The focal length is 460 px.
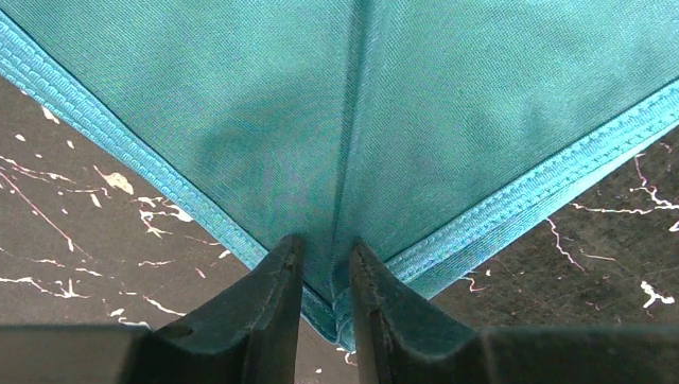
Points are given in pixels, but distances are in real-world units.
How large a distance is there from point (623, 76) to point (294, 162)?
9.2 cm

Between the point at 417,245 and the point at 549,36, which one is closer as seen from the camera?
the point at 549,36

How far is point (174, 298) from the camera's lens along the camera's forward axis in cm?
16.2

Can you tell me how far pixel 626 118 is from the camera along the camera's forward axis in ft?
0.415

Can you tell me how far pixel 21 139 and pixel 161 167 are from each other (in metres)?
0.044

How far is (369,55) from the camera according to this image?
0.120 meters

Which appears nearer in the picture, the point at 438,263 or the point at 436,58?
the point at 436,58

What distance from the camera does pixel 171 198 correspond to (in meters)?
0.138

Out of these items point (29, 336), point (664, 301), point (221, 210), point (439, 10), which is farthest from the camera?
point (664, 301)

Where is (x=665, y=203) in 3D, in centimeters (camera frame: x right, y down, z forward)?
(10.3, 0.3, 14.5)

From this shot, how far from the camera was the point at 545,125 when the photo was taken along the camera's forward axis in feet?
0.424

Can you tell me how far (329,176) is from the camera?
0.449 ft

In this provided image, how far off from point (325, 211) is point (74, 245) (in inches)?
3.39

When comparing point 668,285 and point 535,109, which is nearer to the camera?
point 535,109

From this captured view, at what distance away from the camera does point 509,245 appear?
152 mm

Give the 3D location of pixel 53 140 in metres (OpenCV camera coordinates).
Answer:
(-0.085, -0.015, 0.134)

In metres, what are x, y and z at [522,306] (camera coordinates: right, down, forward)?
(0.065, 0.041, 0.164)

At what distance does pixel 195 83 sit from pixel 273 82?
2.1 cm

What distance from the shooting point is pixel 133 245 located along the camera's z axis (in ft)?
0.498

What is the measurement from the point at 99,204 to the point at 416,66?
106mm

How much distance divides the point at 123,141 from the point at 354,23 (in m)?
0.073

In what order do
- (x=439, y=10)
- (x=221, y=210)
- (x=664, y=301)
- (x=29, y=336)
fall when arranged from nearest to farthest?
(x=29, y=336)
(x=439, y=10)
(x=221, y=210)
(x=664, y=301)

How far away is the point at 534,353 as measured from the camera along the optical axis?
0.033 meters
